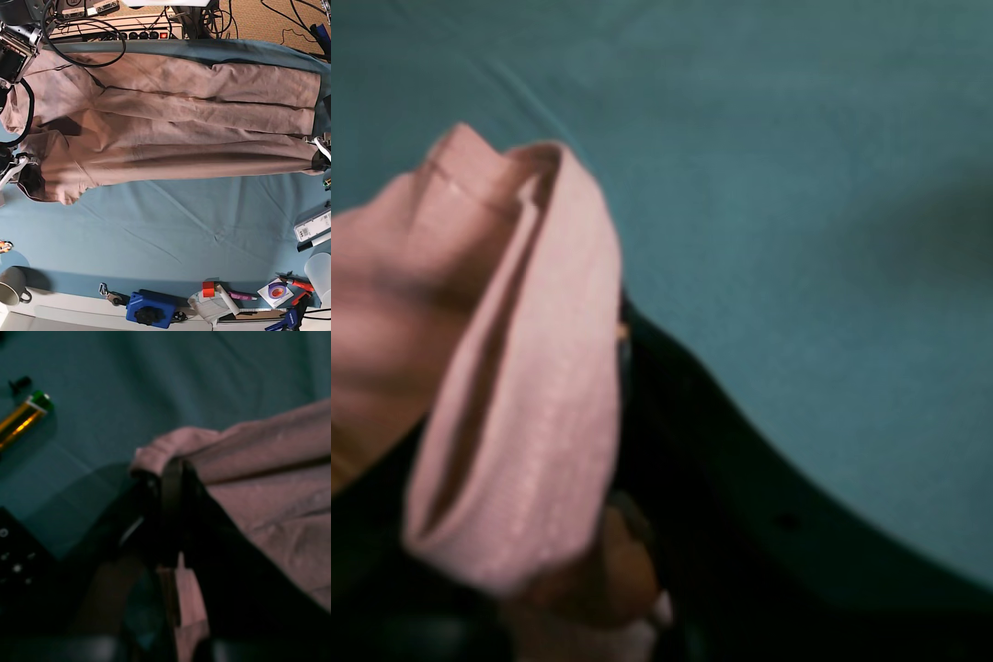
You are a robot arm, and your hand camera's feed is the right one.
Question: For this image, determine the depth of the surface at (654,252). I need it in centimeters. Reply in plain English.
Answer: The surface at (654,252) appears at a camera distance of 19.6 centimeters.

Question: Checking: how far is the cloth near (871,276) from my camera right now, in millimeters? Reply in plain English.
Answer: The cloth near (871,276) sits 188 millimeters from the camera.

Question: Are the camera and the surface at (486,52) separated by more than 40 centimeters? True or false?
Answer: False.

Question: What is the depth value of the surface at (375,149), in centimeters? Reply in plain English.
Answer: The range from the camera to the surface at (375,149) is 21.8 centimeters.

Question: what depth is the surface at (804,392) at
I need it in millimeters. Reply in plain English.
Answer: The surface at (804,392) sits 184 millimeters from the camera.

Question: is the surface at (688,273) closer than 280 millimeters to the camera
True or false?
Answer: True.

